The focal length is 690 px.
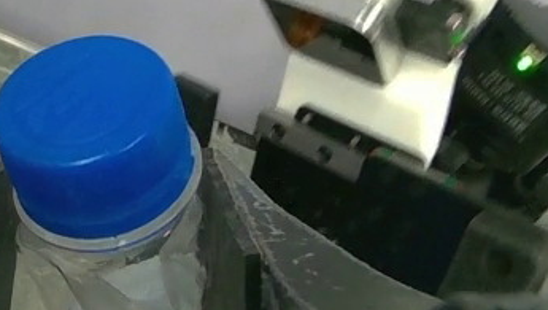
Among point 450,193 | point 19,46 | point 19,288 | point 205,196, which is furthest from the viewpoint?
point 19,46

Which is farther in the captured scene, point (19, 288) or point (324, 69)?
point (19, 288)

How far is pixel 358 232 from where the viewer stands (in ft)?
0.810

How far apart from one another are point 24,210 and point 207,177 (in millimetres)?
35

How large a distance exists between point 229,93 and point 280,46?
93 millimetres

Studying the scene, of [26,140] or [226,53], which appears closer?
[26,140]

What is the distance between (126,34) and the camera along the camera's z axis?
2.547 ft

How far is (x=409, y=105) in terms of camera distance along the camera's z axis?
24.2cm

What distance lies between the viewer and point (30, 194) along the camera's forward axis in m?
0.107

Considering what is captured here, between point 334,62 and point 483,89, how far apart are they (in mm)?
74

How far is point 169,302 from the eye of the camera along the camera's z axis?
13.1cm

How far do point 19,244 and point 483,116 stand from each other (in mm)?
211

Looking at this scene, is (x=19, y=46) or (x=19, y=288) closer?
(x=19, y=288)

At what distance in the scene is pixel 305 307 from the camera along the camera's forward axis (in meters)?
0.070

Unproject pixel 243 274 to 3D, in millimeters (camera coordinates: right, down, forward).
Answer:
(-5, 16, 98)

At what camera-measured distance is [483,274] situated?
0.700 feet

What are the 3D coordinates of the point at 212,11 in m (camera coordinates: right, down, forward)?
(-0.069, -0.158, 0.747)

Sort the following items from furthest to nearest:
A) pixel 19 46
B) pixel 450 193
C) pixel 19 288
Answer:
pixel 19 46 → pixel 19 288 → pixel 450 193

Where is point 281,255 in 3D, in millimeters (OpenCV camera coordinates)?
(1, 12, 91)

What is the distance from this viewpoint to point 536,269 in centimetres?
20.9

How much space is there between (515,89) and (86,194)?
0.217 m

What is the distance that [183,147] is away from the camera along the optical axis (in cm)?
11.5

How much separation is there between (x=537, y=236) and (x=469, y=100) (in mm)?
89
